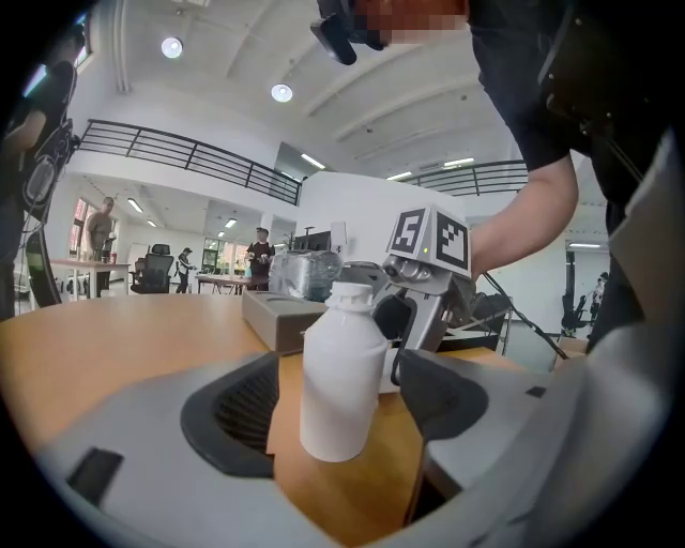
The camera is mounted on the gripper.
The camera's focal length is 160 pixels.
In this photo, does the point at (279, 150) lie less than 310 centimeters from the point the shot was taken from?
nope

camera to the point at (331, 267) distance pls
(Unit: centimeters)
roughly 172.0 centimeters

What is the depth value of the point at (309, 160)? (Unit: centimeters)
roughly 623.8 centimeters

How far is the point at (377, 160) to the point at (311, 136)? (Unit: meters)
roughly 3.533 meters

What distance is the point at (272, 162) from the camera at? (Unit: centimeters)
roughly 486.5 centimeters

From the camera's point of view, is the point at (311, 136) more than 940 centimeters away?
nope

